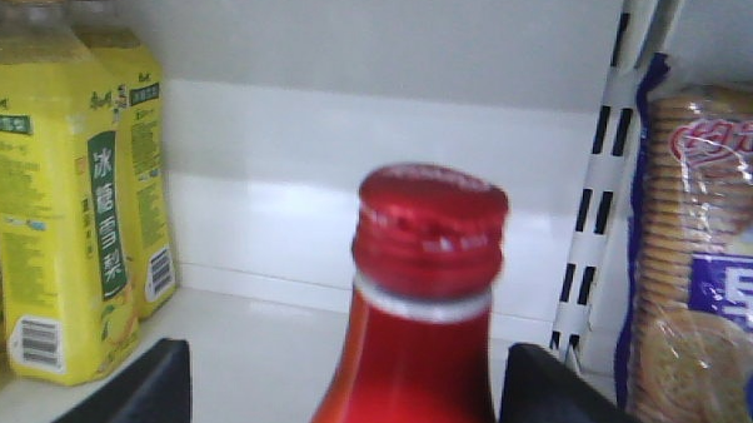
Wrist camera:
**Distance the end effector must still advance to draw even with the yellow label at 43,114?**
around 7.4 inches

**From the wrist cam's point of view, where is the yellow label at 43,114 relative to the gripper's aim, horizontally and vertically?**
5.6 inches left / 0.8 inches up

